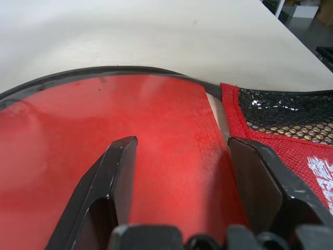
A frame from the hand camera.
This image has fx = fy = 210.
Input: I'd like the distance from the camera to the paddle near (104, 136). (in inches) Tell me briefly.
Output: Looking through the camera, the paddle near (104, 136) is about 4.6 inches away.
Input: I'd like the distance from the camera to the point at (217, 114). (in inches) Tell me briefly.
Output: Looking through the camera, the point at (217, 114) is about 5.2 inches away.
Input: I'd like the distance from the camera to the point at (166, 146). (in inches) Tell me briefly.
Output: Looking through the camera, the point at (166, 146) is about 4.4 inches away.
